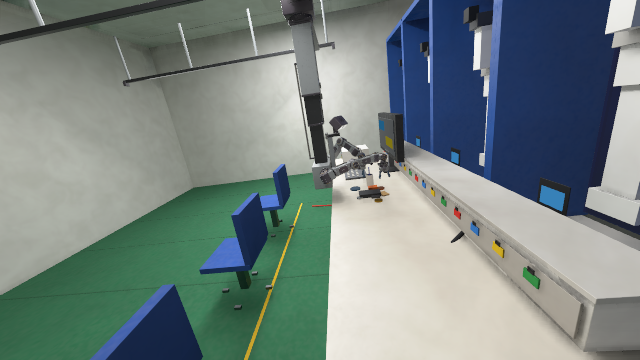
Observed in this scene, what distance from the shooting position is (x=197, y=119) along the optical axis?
20.359 ft

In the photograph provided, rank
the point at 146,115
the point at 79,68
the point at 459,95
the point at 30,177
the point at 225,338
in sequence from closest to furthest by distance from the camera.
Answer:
the point at 225,338, the point at 459,95, the point at 30,177, the point at 79,68, the point at 146,115

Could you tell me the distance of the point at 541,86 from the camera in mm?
1531

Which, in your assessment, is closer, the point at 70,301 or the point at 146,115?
the point at 70,301

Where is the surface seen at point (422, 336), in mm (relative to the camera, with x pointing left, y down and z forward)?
(-340, 519, 768)

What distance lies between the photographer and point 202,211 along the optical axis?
4724 millimetres

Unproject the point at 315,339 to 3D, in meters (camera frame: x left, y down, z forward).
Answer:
(0.033, 1.180, 1.713)

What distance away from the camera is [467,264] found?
1051 millimetres

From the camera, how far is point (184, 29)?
5025mm

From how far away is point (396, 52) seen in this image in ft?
14.241

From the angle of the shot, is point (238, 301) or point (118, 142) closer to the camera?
point (238, 301)

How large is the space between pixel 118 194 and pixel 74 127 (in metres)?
1.342

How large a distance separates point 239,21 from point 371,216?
5475 mm

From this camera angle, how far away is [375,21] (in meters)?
5.277

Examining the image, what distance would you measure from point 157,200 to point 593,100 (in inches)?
273.36

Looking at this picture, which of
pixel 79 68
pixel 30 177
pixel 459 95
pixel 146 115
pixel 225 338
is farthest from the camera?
pixel 146 115

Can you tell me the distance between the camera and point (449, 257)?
3.650 ft

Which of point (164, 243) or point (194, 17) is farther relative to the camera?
point (194, 17)

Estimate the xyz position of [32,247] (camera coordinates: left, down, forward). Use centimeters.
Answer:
(400.9, 94.1, 322.7)

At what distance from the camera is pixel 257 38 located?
5537 mm

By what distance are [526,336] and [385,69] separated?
5.839 metres

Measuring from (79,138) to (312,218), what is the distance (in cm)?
423.7

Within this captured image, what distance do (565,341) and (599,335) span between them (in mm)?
85
